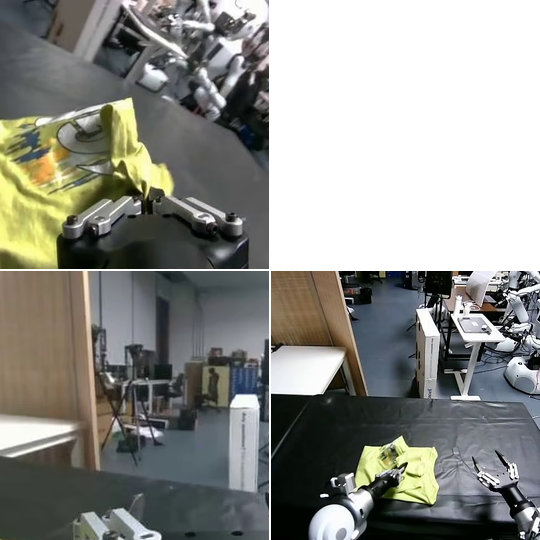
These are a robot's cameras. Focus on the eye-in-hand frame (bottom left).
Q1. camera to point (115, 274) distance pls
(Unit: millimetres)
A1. Approximately 7008 millimetres.

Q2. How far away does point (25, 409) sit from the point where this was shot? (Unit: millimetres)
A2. Approximately 1878 millimetres.

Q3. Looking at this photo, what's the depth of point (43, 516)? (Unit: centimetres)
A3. Approximately 54.7 centimetres.

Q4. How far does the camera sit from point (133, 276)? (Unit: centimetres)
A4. Approximately 742.9 centimetres.

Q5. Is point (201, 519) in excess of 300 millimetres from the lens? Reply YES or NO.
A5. YES.

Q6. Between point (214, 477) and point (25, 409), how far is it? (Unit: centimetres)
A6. Approximately 187.9 centimetres.

